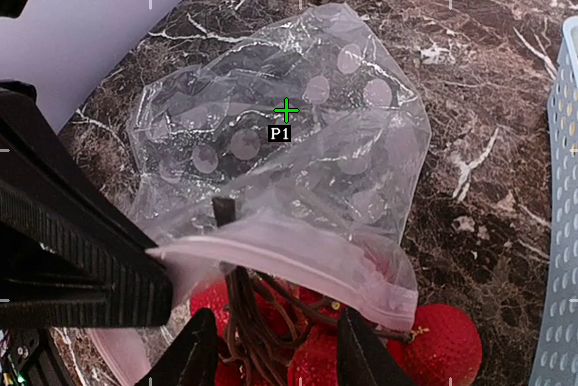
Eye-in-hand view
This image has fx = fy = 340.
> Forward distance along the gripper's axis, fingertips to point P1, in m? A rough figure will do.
0.23 m.
